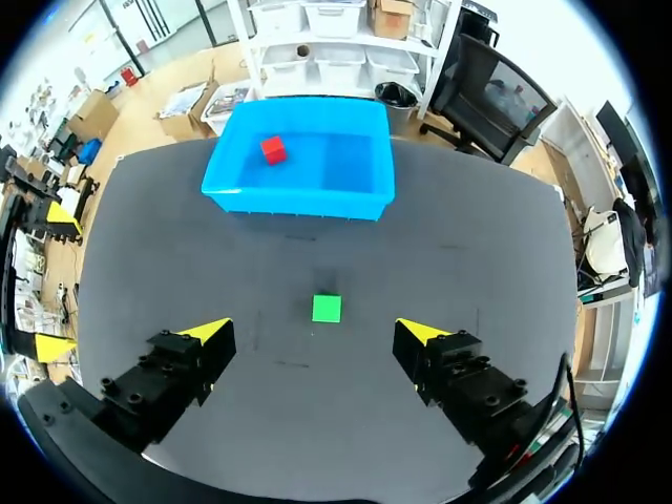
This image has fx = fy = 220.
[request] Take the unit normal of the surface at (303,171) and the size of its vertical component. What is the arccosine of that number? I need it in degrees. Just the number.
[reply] 1
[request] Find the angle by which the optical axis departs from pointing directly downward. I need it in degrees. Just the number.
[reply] 14
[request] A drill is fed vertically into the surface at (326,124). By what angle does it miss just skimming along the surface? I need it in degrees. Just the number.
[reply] 6
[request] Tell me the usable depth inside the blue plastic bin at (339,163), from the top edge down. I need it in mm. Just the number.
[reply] 70
